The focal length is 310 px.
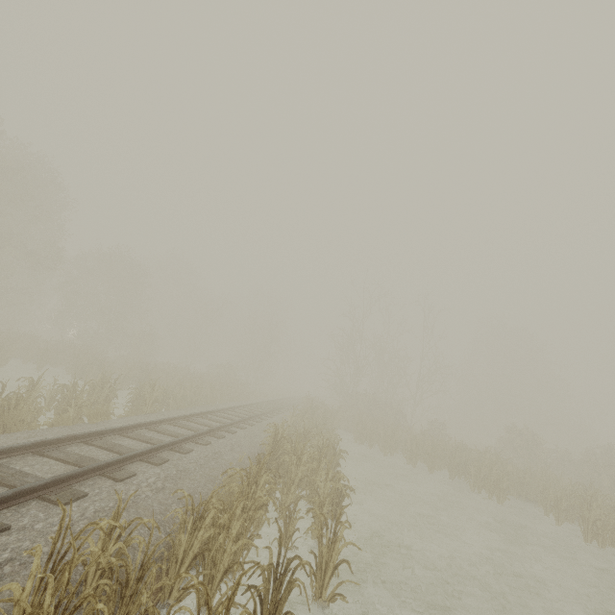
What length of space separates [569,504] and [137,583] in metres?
17.3

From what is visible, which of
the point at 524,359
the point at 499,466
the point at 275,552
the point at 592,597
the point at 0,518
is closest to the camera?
the point at 0,518

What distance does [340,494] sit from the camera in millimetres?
8203

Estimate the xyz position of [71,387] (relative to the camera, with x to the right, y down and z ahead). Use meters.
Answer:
(-8.19, 2.79, 10.68)

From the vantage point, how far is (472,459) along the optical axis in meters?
16.8

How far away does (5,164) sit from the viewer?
19.5 m

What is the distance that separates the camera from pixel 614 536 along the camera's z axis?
422 inches

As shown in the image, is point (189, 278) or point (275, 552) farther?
point (189, 278)

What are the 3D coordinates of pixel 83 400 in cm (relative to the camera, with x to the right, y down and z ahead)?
(-748, 309, 1026)

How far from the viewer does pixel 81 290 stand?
30.5m

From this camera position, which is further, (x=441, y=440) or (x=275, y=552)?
(x=441, y=440)

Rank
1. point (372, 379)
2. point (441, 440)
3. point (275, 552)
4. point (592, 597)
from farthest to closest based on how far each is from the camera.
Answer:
1. point (372, 379)
2. point (441, 440)
3. point (592, 597)
4. point (275, 552)

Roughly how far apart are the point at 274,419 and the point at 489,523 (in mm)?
10717

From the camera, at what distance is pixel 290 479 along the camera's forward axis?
8500 millimetres

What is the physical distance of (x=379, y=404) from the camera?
28.5 m

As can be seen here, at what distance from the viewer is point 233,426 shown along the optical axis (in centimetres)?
1277

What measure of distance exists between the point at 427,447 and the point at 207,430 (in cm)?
1201

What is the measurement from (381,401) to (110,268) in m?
29.9

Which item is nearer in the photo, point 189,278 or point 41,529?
point 41,529

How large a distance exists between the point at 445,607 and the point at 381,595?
1.31 metres

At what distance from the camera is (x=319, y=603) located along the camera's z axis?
499 cm
